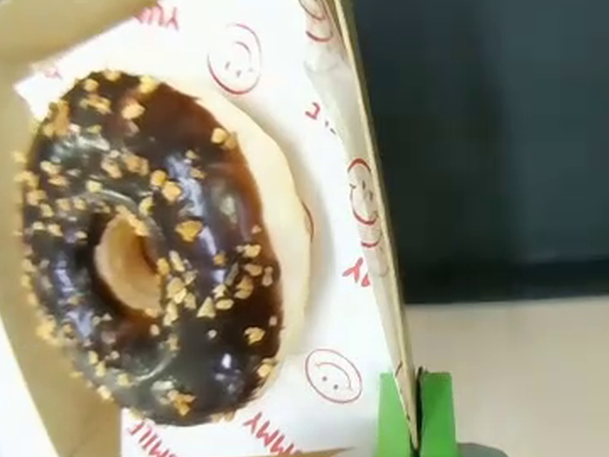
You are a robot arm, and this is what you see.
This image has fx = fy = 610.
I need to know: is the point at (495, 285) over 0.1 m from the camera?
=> Yep.
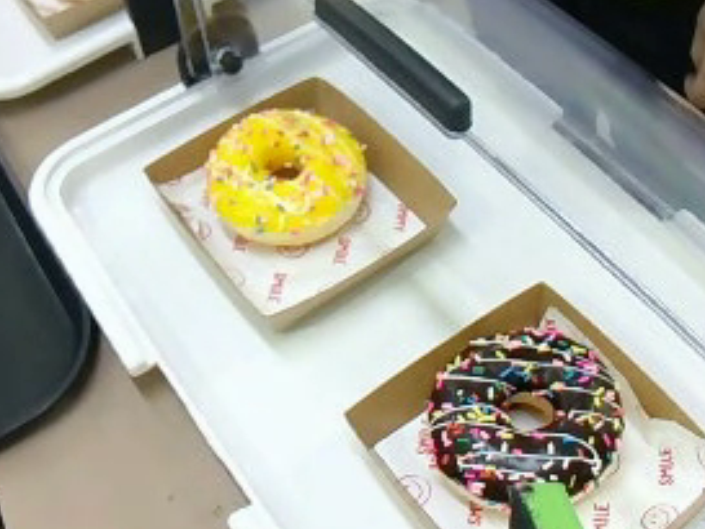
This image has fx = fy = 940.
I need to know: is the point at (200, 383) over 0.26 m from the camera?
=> Yep.
